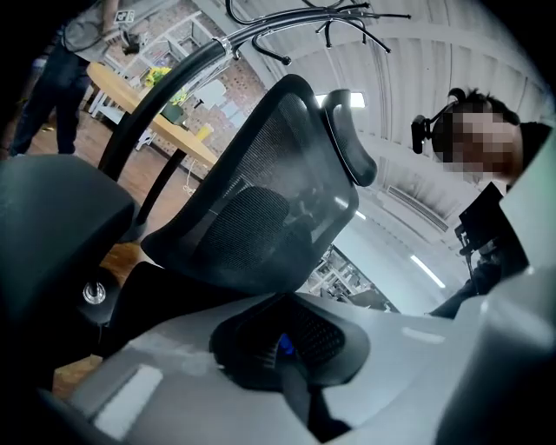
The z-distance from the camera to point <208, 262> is 25 cm.
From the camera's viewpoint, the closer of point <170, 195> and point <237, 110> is point <170, 195>.
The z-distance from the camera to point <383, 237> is 312 cm.
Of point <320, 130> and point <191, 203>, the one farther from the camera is point <320, 130>.
